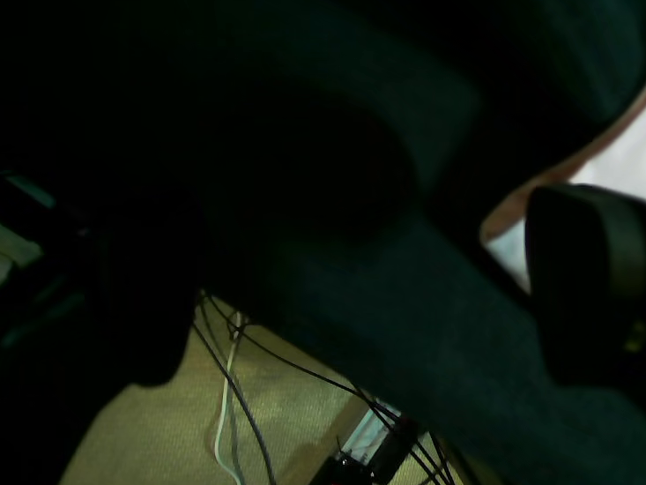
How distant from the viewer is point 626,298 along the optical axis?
67mm

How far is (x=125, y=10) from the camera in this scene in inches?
5.10

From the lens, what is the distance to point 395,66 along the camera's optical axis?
131 millimetres

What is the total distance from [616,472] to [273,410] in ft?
2.819

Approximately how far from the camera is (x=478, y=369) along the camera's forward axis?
14.4 cm

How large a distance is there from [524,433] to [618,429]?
0.032 m

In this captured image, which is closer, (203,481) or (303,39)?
(303,39)

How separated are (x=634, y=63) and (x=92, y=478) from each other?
109.9cm

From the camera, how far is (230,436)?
95.3 centimetres

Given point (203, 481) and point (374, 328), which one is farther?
point (203, 481)

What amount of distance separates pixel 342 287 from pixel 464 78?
0.069 metres

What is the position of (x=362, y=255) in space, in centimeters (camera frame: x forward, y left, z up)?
(13.8, -1.2, -0.4)

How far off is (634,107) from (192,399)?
946 mm

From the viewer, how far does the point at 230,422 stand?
95.1 centimetres

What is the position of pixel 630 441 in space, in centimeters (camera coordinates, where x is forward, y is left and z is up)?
(14.8, -10.2, -6.6)

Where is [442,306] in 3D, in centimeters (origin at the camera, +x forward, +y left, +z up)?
(14.1, -3.6, -1.9)

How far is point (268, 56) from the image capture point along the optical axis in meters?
0.131

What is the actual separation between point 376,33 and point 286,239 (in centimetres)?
6.2

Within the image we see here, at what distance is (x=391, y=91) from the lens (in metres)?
0.132

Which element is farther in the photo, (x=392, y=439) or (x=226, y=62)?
(x=392, y=439)

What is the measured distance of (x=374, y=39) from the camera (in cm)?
13.0
